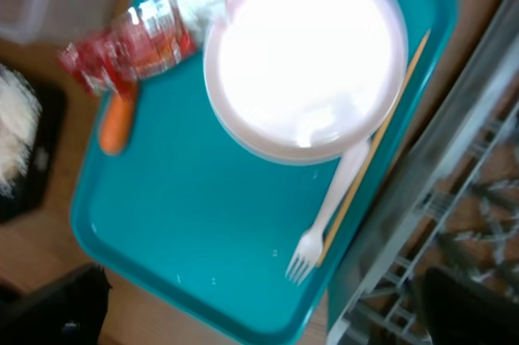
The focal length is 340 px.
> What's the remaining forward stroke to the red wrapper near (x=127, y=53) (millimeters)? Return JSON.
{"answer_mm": 265}
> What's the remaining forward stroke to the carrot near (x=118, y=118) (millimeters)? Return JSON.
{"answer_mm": 268}
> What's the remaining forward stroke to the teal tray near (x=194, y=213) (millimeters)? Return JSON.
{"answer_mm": 238}
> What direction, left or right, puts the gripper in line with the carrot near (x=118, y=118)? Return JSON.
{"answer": "left"}
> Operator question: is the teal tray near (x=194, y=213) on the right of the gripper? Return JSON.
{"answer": false}
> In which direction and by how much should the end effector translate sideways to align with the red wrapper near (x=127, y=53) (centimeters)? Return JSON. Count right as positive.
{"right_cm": -13.4}
